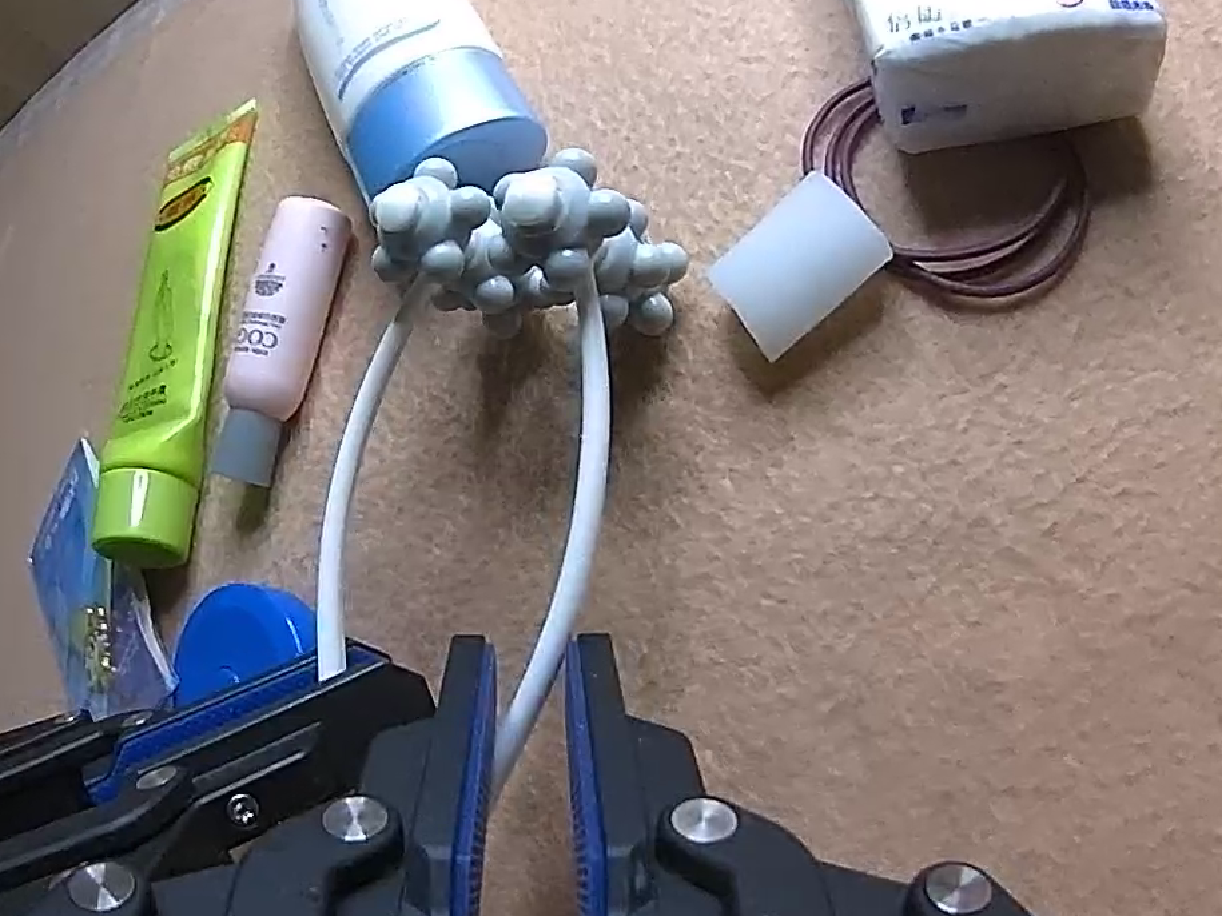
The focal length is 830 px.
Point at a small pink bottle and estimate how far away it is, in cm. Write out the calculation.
Pixel: (305, 253)
Edge pixels: (232, 478), (320, 200)
Size in the image = √((320 − 232)² + (478 − 200)²) = 292 px
Real size ≈ 7.1 cm
Distance = focal length × real size ÷ size in the image = 830 × 7.1 ÷ 292 = 20.2 cm
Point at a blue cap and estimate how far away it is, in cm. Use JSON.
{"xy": [238, 632], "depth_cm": 17.5}
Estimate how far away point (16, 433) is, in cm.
28.8
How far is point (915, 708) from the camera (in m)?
0.115
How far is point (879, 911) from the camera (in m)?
0.065
